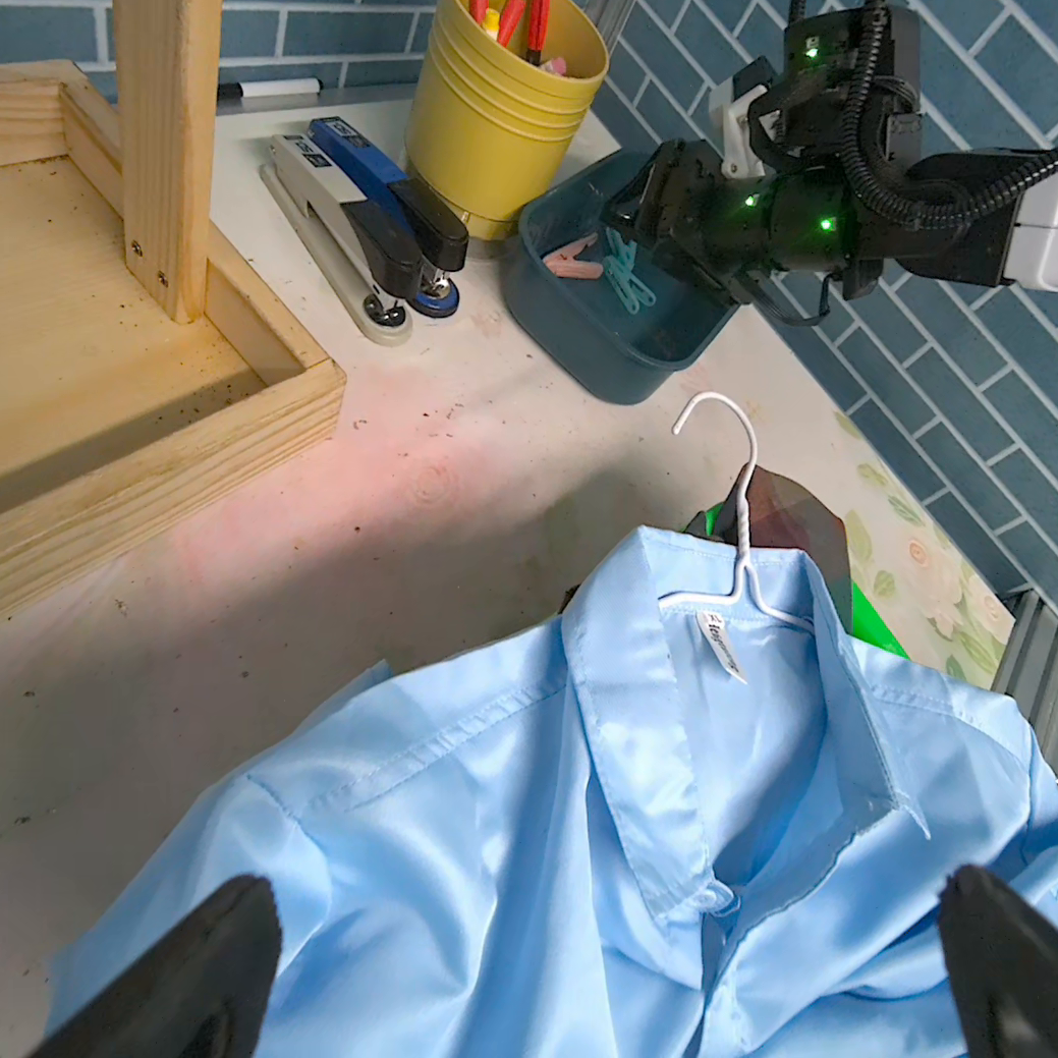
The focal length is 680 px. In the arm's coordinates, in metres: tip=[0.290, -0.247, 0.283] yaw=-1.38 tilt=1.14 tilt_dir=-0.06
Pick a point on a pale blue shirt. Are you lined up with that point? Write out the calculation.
Pale blue shirt: pixel (582, 847)
Where the gripper would land if it went straight down: (383, 938)
Gap right in the image ~ 0.058 m
Gap up in the image ~ 0.025 m
Image right, in the arm's axes = (cos(yaw), sin(yaw)) = (cos(-1.38), sin(-1.38)) = (0.190, -0.982)
Image up, in the arm's axes = (-sin(yaw), cos(yaw)) = (0.982, 0.190)
Move = gap right * image right + gap up * image up = 0.058 * (0.190, -0.982) + 0.025 * (0.982, 0.190) = (0.036, -0.052) m
New position = tip + move = (0.290, -0.247) + (0.036, -0.052) = (0.326, -0.299) m
Distance to move = sqrt(0.036**2 + (-0.052)**2) = 0.063 m
Lined up (within 0.02 m)? 0.063 >= 0.02, so no
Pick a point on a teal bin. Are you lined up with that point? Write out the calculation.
Teal bin: pixel (617, 351)
Where the gripper would land if it went straight down: (383, 938)
Gap right in the image ~ 0.123 m
Gap up in the image ~ 0.344 m
Image right, in the arm's axes = (cos(yaw), sin(yaw)) = (cos(-1.38), sin(-1.38)) = (0.190, -0.982)
Image up, in the arm's axes = (-sin(yaw), cos(yaw)) = (0.982, 0.190)
Move = gap right * image right + gap up * image up = 0.123 * (0.190, -0.982) + 0.344 * (0.982, 0.190) = (0.361, -0.055) m
New position = tip + move = (0.290, -0.247) + (0.361, -0.055) = (0.651, -0.302) m
Distance to move = sqrt(0.361**2 + (-0.055)**2) = 0.365 m
Lined up (within 0.02 m)? 0.365 >= 0.02, so no
